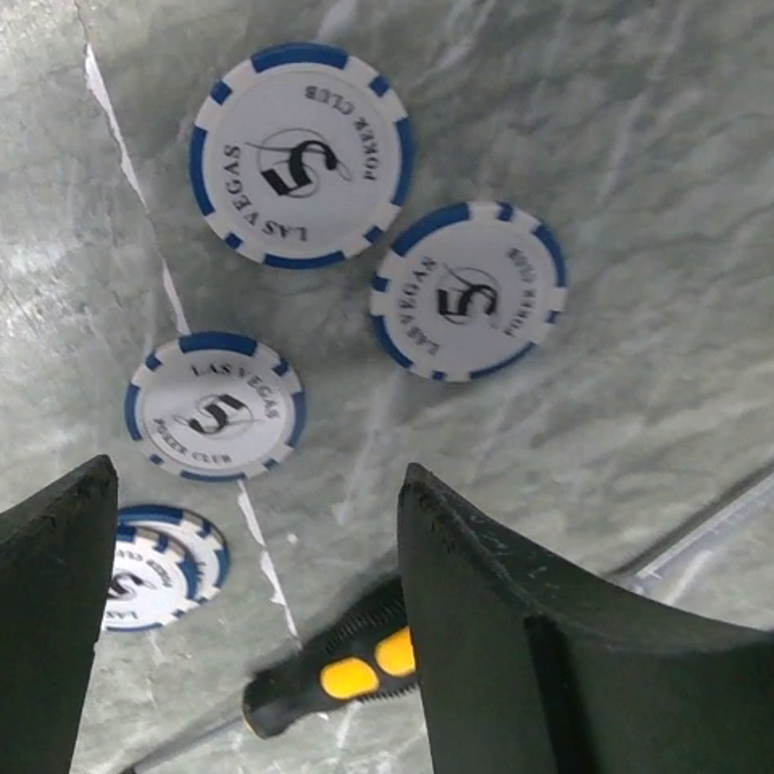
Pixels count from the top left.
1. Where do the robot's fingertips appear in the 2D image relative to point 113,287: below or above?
below
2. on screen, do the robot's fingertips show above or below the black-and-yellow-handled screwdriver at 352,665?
above
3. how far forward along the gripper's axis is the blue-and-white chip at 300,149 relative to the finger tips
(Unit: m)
0.030 m
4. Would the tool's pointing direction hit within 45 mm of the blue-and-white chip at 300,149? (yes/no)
no
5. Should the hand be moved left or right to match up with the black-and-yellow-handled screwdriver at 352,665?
right
